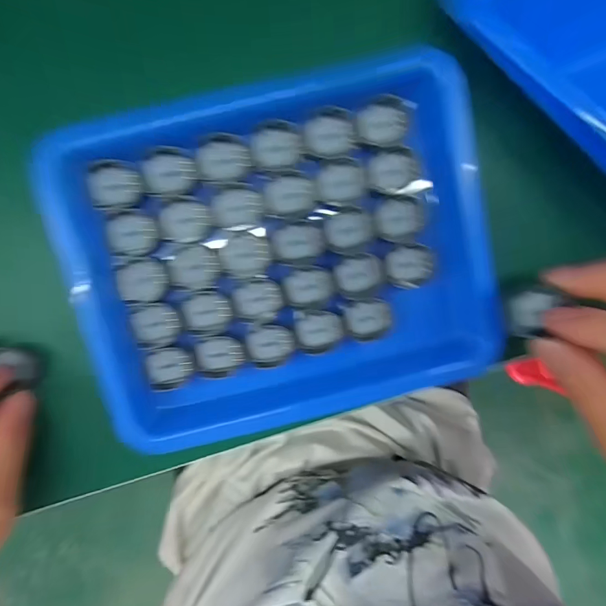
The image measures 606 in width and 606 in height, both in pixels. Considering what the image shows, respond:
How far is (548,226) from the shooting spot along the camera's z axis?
0.245m

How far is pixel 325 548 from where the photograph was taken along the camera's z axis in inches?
8.66

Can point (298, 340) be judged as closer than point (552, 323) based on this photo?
No

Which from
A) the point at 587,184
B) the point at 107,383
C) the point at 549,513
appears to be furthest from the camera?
the point at 549,513

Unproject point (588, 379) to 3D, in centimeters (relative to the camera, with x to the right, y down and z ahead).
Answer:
(13.2, 3.5, 17.5)

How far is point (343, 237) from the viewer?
0.712 ft

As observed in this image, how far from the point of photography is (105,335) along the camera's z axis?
8.06 inches

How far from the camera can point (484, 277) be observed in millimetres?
210

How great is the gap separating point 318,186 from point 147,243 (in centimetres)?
10.0

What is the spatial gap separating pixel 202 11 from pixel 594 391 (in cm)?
43.0

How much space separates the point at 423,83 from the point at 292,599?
279mm

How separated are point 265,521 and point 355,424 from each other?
0.378 ft

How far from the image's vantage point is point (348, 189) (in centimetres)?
21.2

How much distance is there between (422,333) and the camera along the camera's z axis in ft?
0.735

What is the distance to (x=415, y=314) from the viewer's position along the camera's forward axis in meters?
0.223

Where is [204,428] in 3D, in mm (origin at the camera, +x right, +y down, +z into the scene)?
(-56, 71, 216)

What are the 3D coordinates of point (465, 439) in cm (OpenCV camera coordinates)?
(15.7, 13.2, 36.6)

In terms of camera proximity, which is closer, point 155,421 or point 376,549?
point 155,421

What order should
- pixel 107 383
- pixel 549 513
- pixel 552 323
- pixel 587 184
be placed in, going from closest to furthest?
pixel 552 323
pixel 107 383
pixel 587 184
pixel 549 513

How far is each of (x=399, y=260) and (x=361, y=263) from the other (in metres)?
0.022

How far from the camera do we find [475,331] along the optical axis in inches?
8.48

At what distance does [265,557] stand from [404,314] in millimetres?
183

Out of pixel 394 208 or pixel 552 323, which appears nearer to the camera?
pixel 552 323
